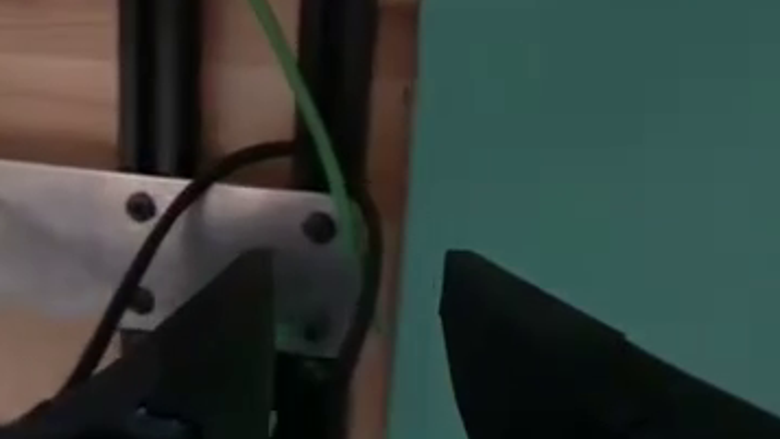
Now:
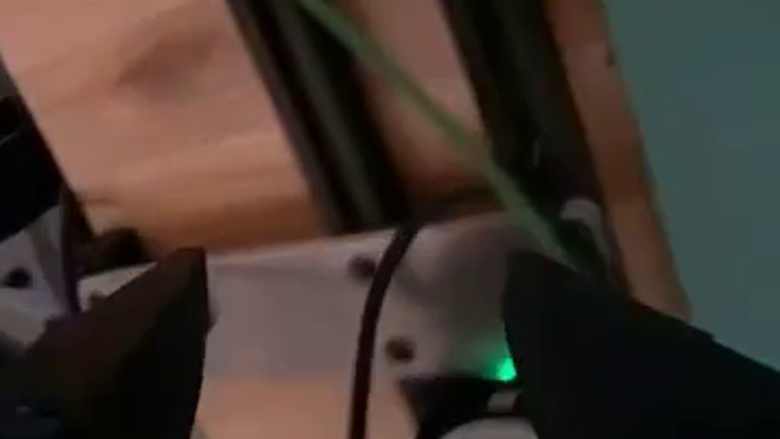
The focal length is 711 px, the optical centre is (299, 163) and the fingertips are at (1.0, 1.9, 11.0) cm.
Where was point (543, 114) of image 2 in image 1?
[347, 119]
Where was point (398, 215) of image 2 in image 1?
[188, 173]
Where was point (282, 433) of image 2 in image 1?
out of view
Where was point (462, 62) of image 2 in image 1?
[298, 52]
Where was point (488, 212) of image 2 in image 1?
[287, 190]
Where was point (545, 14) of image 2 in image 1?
[372, 40]
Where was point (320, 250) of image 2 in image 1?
[102, 179]
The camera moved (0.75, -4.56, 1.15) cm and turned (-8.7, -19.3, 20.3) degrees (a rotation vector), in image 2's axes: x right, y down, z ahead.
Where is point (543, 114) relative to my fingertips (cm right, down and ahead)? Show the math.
Same point in image 1: (347, 119)
Lens distortion: small
Without the rotation = (347, 119) rotated by (8.7, 19.3, -20.3) degrees = (561, -59)
Disparity in y = -59 - 114 = -173 px
Pixels from centre = -59 - 163 = -222 px
Depth = (focal length * move down - pixels from centre * move ahead) / disparity = (711 * (-4.56) - (-222) * 1.15) / (-173) = (-3242.16 - (-255.3)) / (-173) = -2986.86 / (-173) = 17.3 cm
Right of the camera = (x - centre x) * depth / focal length = (543 - 299) * 17.3 / 711 = 5.9 cm
Down from the camera = (y - centre y) * depth / focal length = (114 - 163) * 17.3 / 711 = -1.2 cm
From the fingertips = (right, down, depth) - fingertips = (5.9, -1.2, 17.3) - (1.0, 1.9, 11.0) = (4.9, -3.1, 6.3) cm
Between the fingers? no
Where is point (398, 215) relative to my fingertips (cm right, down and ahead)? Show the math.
Same point in image 1: (188, 173)
Lens distortion: small
Without the rotation = (188, 173) rotated by (8.7, 19.3, -20.3) degrees = (416, 61)
Disparity in y = 61 - 215 = -154 px
Pixels from centre = 61 - 163 = -102 px
Depth = (focal length * move down - pixels from centre * move ahead) / disparity = (711 * (-4.56) - (-102) * 1.15) / (-154) = (-3242.16 - (-117.3)) / (-154) = -3124.86 / (-154) = 20.3 cm
Right of the camera = (x - centre x) * depth / focal length = (398 - 299) * 20.3 / 711 = 2.8 cm
Down from the camera = (y - centre y) * depth / focal length = (215 - 163) * 20.3 / 711 = 1.5 cm
From the fingertips = (right, down, depth) - fingertips = (2.8, 1.5, 20.3) - (1.0, 1.9, 11.0) = (1.8, -0.4, 9.3) cm
Between the fingers? no
